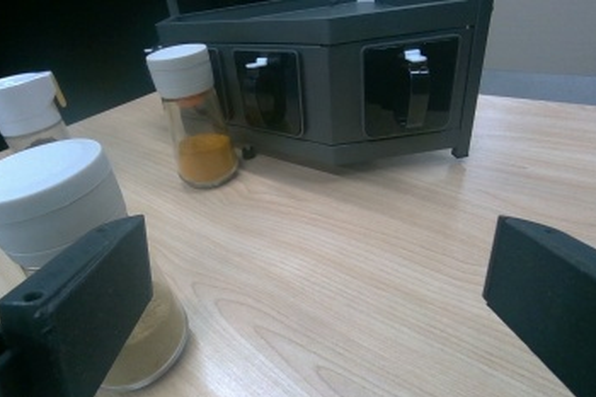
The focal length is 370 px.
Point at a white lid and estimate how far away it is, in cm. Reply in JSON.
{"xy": [179, 65], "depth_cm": 32.0}
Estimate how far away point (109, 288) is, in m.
0.08
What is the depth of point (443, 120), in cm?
33.2
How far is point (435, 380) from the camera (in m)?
0.19
